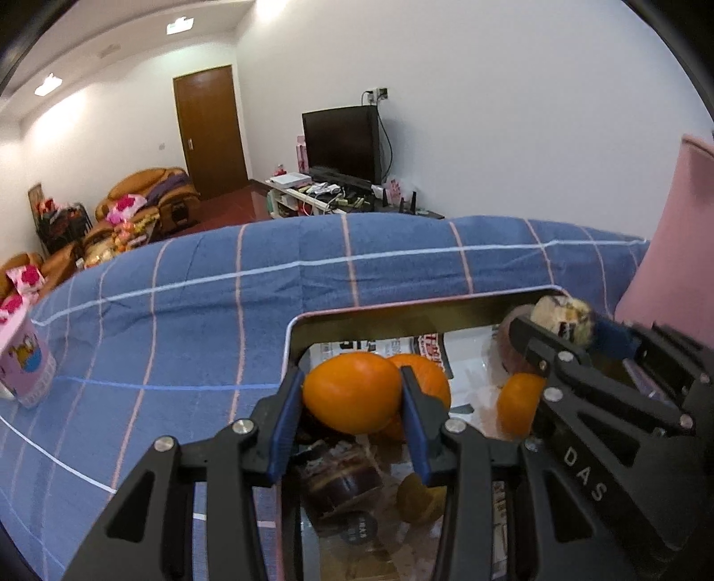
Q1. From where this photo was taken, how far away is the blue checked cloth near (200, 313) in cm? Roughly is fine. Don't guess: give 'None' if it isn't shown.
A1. 20 cm

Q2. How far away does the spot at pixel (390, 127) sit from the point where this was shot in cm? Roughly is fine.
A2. 125 cm

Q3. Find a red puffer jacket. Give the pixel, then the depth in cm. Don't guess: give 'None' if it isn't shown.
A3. None

